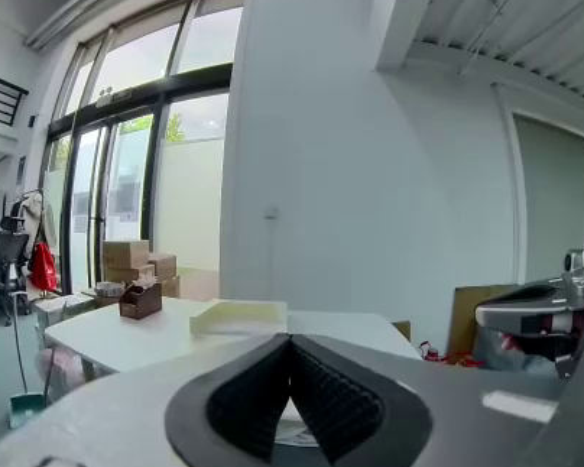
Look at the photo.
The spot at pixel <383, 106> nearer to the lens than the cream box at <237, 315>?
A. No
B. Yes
A
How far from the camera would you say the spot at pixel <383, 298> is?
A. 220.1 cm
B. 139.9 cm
B
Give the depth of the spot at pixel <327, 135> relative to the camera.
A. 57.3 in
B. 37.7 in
A
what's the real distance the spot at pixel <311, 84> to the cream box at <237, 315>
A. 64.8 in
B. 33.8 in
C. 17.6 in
A
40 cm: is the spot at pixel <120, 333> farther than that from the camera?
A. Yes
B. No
A
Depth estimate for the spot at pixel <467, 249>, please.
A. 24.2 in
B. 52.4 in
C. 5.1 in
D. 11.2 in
B
